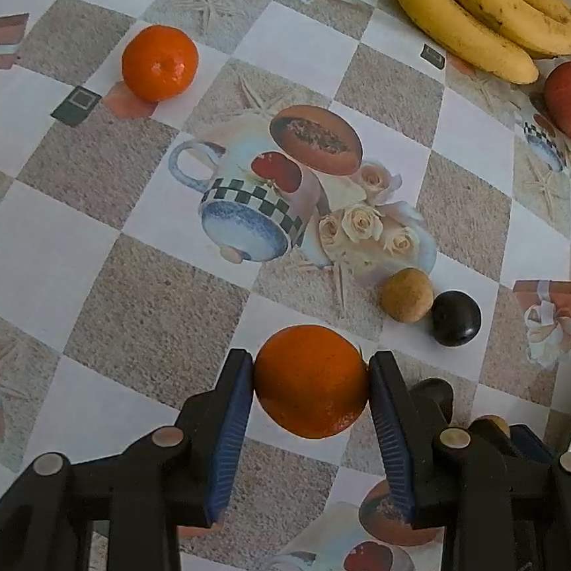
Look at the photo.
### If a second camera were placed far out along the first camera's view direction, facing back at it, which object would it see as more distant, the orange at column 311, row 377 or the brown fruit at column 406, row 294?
the orange

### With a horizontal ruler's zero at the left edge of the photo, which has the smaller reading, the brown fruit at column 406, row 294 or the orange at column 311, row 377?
the orange

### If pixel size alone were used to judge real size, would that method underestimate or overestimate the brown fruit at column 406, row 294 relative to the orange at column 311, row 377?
underestimate

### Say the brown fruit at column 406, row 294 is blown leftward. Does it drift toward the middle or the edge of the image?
the middle

